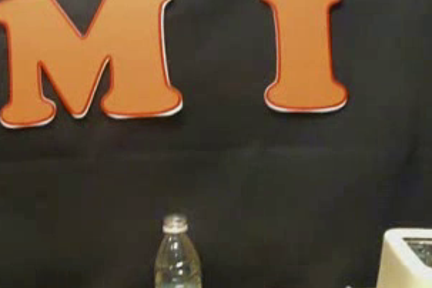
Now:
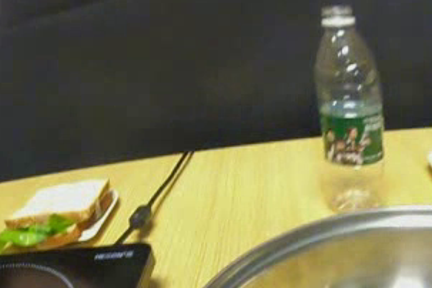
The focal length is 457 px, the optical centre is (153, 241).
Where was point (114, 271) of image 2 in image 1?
out of view
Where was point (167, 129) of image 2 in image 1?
[62, 270]
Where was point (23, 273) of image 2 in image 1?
out of view
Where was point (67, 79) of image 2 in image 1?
out of view
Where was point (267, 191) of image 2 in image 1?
out of view
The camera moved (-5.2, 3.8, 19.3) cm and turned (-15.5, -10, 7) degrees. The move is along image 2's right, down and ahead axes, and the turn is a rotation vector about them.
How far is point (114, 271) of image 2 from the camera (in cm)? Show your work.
Match in image 1: out of view, so can't triangulate
Depth by eye: about 33.8 cm
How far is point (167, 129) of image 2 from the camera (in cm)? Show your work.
Match in image 1: (62, 270)
Lens distortion: too large to triangulate
Depth by eye: about 72.8 cm
